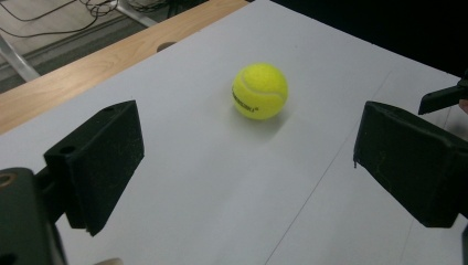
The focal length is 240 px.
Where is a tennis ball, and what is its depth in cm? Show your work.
Pixel: (258, 84)
Opposite edges: (232, 91), (287, 91)
Apparent size = 287 - 232 = 55 px
Actual size: about 6.3 cm
Depth = focal length * actual size / apparent size = 240 * 6.3 / 55 = 27.5 cm
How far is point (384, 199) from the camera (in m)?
0.249
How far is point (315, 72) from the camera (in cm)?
37.6
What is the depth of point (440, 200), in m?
0.063
